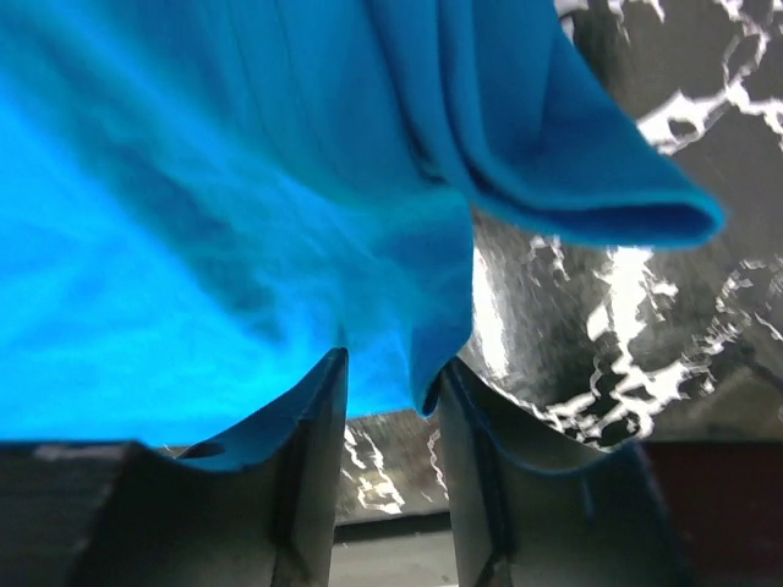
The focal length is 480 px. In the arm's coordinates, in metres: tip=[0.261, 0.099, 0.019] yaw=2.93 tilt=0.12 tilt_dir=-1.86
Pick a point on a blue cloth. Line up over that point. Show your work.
Blue cloth: pixel (240, 180)
Spot straight below the gripper: (390, 330)
Gap right in the image ≈ -0.037 m
Gap up in the image ≈ 0.055 m
Image right, in the arm's axes = (cos(yaw), sin(yaw)) = (cos(2.93), sin(2.93)) = (-0.978, 0.210)
Image up, in the arm's axes = (-sin(yaw), cos(yaw)) = (-0.210, -0.978)
Move = gap right × image right + gap up × image up = -0.037 × (-0.978, 0.210) + 0.055 × (-0.210, -0.978) = (0.025, -0.062) m
New position = tip + move = (0.261, 0.099) + (0.025, -0.062) = (0.286, 0.037) m
Distance to move = √(0.025² + (-0.062)²) = 0.067 m
Lined up before the move (within 0.02 m)? 0.067 ≥ 0.02, so no
